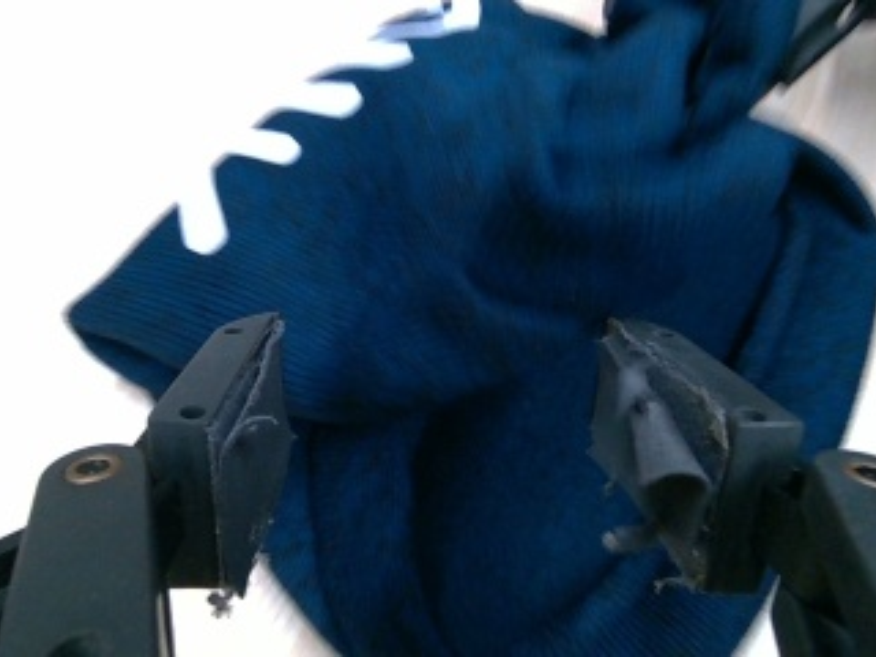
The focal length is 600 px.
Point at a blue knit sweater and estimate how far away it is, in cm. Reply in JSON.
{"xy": [521, 275], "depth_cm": 16.6}
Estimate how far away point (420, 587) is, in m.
0.148
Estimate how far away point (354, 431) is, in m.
0.164
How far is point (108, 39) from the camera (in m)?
0.251
